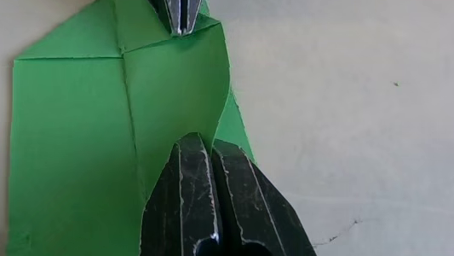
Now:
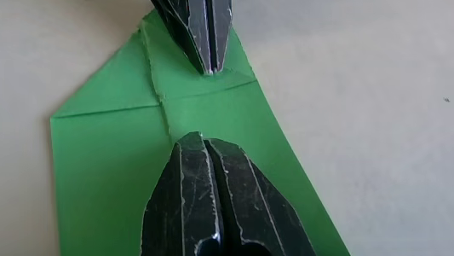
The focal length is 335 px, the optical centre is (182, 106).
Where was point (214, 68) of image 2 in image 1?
[183, 28]
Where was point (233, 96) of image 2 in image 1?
[198, 54]
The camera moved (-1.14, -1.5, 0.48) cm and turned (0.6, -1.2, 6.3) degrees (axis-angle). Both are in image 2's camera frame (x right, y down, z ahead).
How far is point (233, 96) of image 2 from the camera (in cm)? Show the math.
In image 1: (198, 54)
Lens distortion: small
Without the rotation = (198, 54) rotated by (-0.6, 1.2, -6.3) degrees = (199, 56)
Shift in y = 56 - 96 = -40 px
Pixels from centre = 56 - 106 = -50 px
Depth = (focal length * move down - pixels from centre * move ahead) / shift = (335 * (-1.5) - (-50) * 0.48) / (-40) = (-502.5 - (-24)) / (-40) = -478.5 / (-40) = 12.0 cm
